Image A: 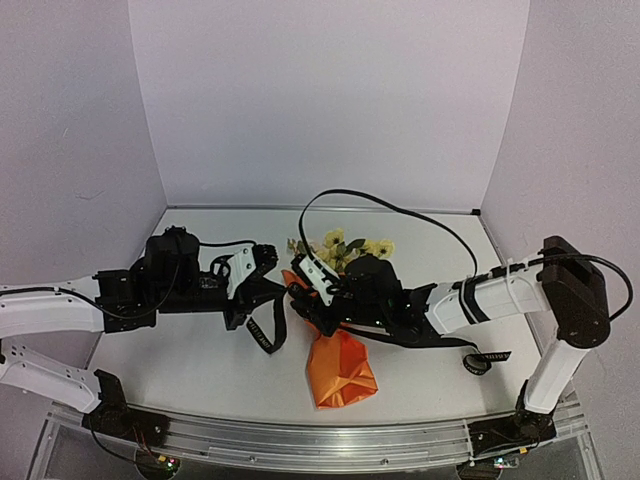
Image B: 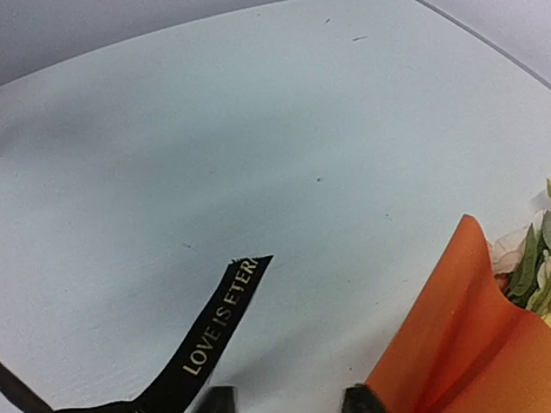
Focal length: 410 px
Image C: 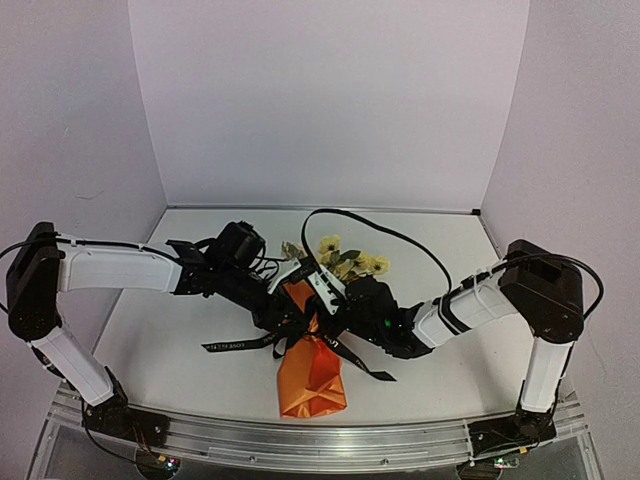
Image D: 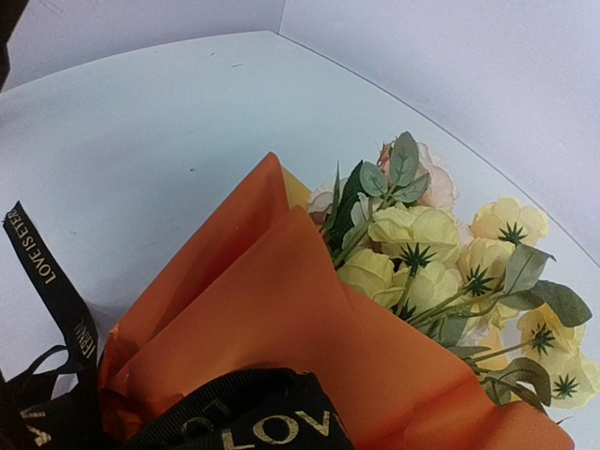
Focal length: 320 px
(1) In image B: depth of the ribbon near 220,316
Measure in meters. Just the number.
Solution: 0.256
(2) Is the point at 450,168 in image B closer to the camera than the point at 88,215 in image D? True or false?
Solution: false
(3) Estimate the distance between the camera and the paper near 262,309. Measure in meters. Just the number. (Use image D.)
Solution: 0.111
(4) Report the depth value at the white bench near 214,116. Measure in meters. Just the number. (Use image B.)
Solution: 0.383
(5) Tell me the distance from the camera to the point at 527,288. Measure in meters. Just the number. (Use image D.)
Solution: 0.145
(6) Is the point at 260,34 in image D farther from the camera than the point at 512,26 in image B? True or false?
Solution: true
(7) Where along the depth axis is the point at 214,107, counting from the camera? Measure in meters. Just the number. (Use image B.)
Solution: 0.391
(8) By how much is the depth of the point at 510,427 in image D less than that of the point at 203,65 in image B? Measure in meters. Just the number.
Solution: 0.341
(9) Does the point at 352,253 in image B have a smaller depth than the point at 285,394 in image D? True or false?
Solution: false
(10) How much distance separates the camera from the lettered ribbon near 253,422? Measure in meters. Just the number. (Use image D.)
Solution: 0.067
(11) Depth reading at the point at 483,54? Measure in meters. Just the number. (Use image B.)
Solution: 0.485
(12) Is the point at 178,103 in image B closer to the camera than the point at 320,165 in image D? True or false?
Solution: false
